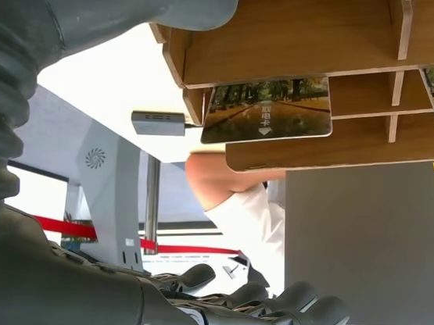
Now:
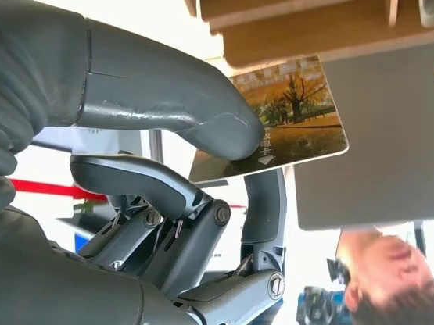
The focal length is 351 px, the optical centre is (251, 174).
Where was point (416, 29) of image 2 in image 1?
[415, 144]
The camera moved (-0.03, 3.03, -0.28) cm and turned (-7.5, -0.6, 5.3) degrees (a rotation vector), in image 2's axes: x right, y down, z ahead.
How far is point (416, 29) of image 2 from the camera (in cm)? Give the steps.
Same point in image 1: (415, 144)
Lens distortion: small
Without the rotation = (415, 144) rotated by (7.5, 0.6, -5.3) degrees = (418, 81)
Parallax in y = 81 - 29 = 52 px
Pixels from centre = 81 - 174 = -93 px
Depth = (focal length * move down - pixels from centre * move ahead) / parallax = (351 * 3.03 - (-93) * (-0.28)) / 52 = (1063.53 - 26.04) / 52 = 1037.49 / 52 = 20.0 cm
